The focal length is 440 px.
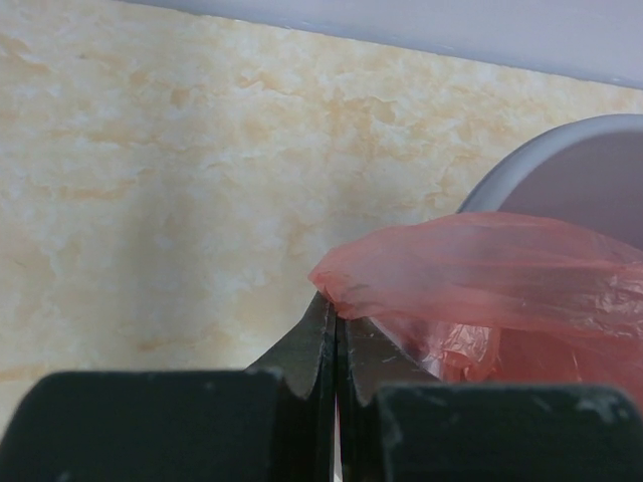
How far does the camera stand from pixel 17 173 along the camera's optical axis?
351 millimetres

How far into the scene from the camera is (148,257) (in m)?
0.365

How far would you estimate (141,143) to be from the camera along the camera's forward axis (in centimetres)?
38.2

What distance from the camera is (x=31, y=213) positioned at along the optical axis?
348 mm

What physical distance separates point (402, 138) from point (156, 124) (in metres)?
0.241

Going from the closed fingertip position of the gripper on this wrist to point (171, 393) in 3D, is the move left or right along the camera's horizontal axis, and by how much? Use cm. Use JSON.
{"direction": "left", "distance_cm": 1.7}

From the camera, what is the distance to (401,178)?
1.460 ft

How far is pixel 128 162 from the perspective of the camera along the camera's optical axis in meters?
0.376

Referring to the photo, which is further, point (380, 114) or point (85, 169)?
point (380, 114)

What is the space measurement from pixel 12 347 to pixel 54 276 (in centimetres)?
5.8

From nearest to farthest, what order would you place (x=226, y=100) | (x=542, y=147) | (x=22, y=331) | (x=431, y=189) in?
(x=542, y=147), (x=22, y=331), (x=226, y=100), (x=431, y=189)

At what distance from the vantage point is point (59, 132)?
14.40 inches

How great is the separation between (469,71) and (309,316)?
47.5cm

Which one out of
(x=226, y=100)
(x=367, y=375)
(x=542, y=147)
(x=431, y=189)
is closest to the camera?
(x=367, y=375)

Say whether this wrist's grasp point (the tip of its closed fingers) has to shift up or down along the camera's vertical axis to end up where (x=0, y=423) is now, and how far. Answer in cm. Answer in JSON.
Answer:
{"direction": "down", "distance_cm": 11.1}

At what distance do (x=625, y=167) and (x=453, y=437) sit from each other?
7.66 inches

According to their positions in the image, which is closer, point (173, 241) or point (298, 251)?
point (173, 241)

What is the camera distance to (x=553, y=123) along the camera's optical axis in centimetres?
52.0

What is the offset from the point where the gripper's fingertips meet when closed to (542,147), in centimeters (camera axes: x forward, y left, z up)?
(1.1, -7.8, 5.5)

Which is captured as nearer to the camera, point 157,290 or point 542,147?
point 542,147

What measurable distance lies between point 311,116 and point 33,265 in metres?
0.272

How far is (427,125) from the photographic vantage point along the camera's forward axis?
1.532 ft

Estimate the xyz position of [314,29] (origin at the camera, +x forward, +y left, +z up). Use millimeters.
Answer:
(450, 7, 220)

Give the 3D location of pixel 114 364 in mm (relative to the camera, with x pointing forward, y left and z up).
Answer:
(343, 162, -96)

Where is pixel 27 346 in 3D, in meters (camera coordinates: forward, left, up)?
(0.330, 0.220, -0.079)

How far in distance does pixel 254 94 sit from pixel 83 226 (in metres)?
0.192

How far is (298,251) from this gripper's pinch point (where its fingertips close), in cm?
25.3
